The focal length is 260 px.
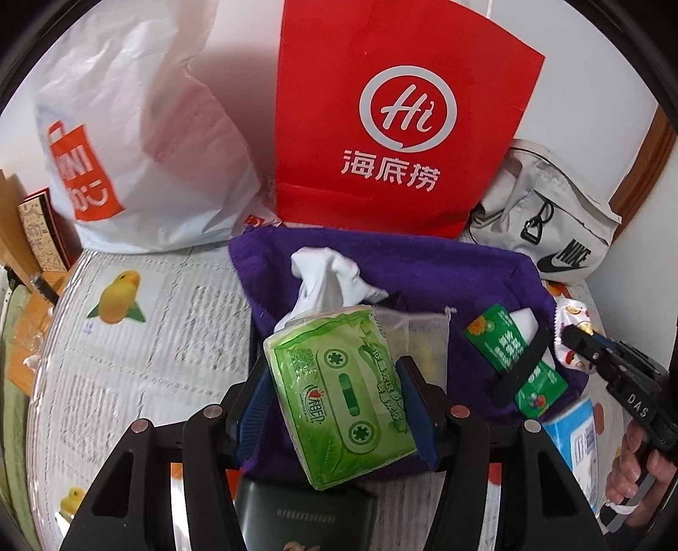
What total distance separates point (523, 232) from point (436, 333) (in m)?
0.214

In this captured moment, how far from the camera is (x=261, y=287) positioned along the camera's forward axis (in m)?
0.197

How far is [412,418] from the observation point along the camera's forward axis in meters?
0.086

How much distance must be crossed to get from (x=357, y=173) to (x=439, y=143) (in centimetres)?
8.6

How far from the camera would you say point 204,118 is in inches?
6.09

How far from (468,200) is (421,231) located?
6.8 cm

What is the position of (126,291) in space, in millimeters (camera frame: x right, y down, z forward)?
(-217, -3, 209)

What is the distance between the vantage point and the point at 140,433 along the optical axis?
5.5 cm

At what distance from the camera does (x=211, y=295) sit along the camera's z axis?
22.7cm

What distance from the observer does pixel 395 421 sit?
9.7 centimetres

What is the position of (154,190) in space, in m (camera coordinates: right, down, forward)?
(-0.139, -0.080, 0.154)

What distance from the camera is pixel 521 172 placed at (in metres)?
0.226

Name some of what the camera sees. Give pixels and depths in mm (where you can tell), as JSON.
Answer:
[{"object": "white Miniso plastic bag", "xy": [127, 140]}, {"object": "blue box", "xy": [572, 441]}, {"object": "black strap", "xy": [517, 365], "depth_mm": 193}, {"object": "red paper bag", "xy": [394, 123], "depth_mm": 186}, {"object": "green tissue pack", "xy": [339, 390], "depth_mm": 99}, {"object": "white cloth", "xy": [326, 276], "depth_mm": 188}]

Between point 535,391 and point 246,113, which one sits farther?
point 246,113

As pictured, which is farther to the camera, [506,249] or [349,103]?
[506,249]

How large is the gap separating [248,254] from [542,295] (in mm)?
336

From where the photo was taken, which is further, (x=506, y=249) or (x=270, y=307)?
(x=506, y=249)

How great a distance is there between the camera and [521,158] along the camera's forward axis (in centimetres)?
22.0
